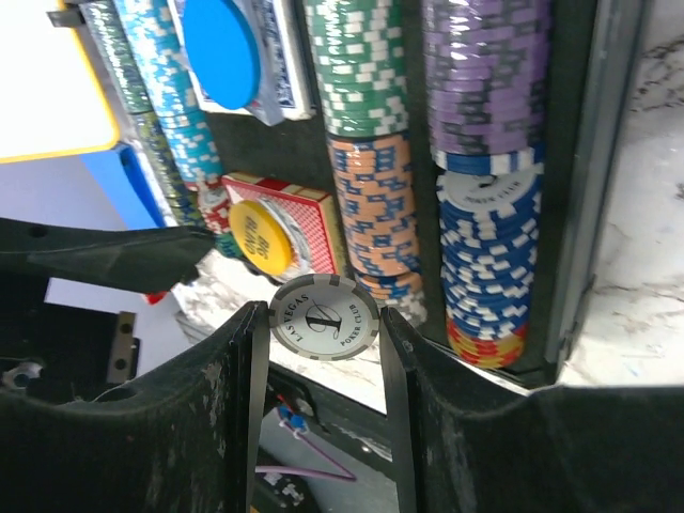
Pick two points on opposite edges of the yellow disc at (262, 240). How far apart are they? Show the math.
Real size: about 4.9 cm
Opposite edges: (235, 204), (285, 270)
Size in the image = sqrt((285 - 235)^2 + (270 - 204)^2) = 83 px
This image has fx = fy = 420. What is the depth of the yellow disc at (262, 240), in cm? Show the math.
Depth = focal length * real size / size in the image = 420 * 4.9 / 83 = 24.8 cm
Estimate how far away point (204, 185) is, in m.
0.287
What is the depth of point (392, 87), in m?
0.156
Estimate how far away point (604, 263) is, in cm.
19.9
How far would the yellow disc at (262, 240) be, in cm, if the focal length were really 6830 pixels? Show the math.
Depth = focal length * real size / size in the image = 6830 * 4.9 / 83 = 403.2 cm
